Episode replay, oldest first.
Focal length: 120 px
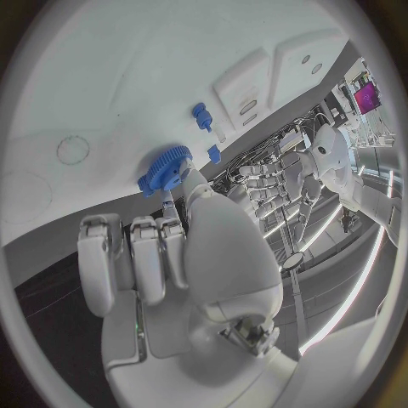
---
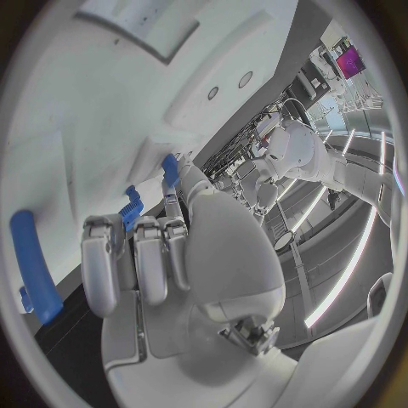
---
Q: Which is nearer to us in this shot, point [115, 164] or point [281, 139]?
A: Point [115, 164]
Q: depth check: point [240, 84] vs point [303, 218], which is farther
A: Point [303, 218]
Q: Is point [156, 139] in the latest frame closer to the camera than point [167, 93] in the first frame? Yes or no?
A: No
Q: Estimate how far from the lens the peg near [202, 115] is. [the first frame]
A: ~89 millimeters
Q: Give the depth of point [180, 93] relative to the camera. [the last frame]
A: ~70 millimeters
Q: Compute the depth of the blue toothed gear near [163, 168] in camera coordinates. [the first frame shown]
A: ~115 millimeters
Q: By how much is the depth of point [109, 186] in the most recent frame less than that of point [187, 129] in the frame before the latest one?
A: 25 millimeters
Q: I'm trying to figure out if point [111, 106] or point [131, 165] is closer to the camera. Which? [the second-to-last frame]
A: Point [111, 106]
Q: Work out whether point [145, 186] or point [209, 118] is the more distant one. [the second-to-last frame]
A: Point [145, 186]
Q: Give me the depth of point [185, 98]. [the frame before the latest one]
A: ~74 millimeters
